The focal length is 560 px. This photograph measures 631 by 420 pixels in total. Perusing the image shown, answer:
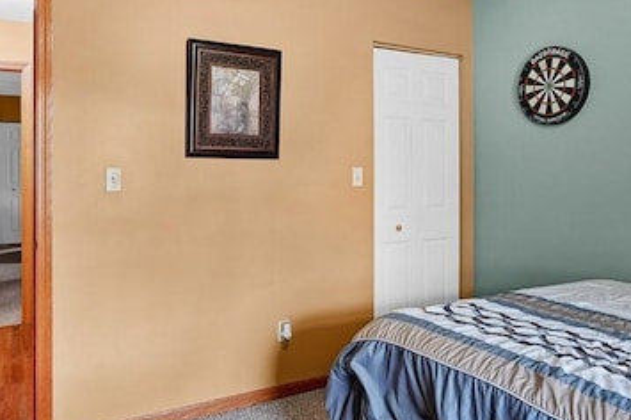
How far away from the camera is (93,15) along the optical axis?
8.36 ft

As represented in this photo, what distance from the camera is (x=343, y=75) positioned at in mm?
3227

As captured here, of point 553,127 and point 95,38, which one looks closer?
point 95,38

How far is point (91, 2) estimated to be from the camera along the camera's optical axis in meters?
2.54

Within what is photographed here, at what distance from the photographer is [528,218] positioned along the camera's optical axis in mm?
3394

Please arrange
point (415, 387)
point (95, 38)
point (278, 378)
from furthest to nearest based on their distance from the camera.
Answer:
point (278, 378) → point (95, 38) → point (415, 387)

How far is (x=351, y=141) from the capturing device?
3.27m

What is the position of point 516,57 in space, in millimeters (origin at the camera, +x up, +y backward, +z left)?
(948, -3415, -1252)

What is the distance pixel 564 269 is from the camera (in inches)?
125

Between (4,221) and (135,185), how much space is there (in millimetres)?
7358

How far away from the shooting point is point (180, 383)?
284 centimetres

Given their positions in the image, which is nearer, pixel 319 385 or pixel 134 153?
pixel 134 153

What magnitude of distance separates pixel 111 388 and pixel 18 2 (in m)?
2.65

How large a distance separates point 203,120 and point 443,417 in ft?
6.05

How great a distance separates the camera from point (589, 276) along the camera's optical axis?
305cm

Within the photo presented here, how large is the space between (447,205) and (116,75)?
2.17m

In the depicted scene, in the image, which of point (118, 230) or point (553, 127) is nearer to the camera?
point (118, 230)

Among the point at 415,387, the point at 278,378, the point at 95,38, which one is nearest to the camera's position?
the point at 415,387

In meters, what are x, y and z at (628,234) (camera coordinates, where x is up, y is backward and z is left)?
(-0.12, -2.84, -1.61)

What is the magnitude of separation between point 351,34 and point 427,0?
0.64 m

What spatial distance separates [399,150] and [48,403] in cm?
230

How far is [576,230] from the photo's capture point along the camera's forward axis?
123 inches

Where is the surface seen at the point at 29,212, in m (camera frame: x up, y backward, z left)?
(-0.01, -3.79, 1.92)
